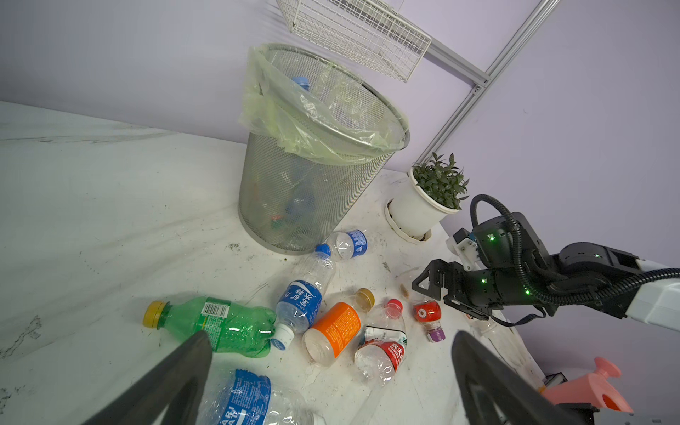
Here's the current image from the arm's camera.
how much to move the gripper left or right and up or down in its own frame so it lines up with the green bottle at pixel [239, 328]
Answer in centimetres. 12.1 centimetres left; 18.4 centimetres down
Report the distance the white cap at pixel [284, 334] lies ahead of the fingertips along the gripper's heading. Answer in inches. 6.7 inches
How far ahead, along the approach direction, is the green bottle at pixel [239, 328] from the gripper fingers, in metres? 0.155 metres
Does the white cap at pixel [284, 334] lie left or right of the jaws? left
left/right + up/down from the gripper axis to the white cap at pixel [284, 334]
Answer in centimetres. 6.8 centimetres left; 21.6 centimetres down
